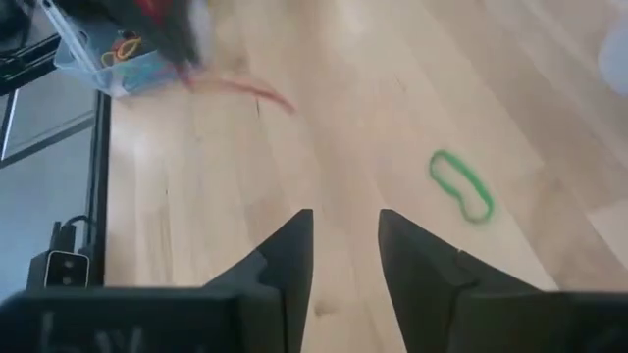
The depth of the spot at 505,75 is 0.321 m.
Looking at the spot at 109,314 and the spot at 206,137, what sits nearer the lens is the spot at 109,314.
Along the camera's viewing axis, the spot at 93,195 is 0.419 m out.
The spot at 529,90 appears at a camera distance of 0.308 m.
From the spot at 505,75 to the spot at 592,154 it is 0.107 m.
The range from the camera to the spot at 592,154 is 0.270 m.
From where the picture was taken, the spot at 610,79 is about 0.285 m away.
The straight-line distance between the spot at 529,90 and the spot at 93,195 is 0.524 m.
